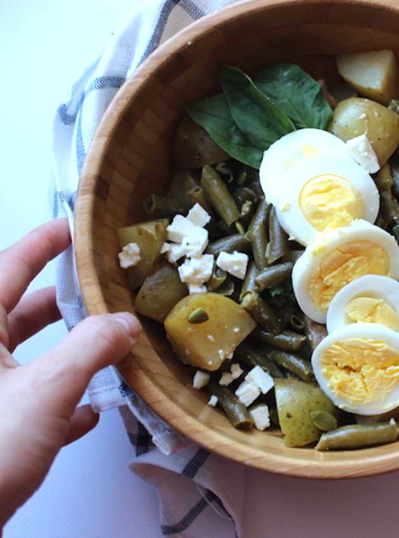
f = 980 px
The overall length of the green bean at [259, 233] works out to three centimetres.
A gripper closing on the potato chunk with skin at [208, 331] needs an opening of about four centimetres.
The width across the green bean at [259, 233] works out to one centimetre.
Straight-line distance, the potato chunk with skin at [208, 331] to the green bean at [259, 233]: five centimetres.
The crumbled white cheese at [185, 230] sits forty-seven centimetres from the camera.
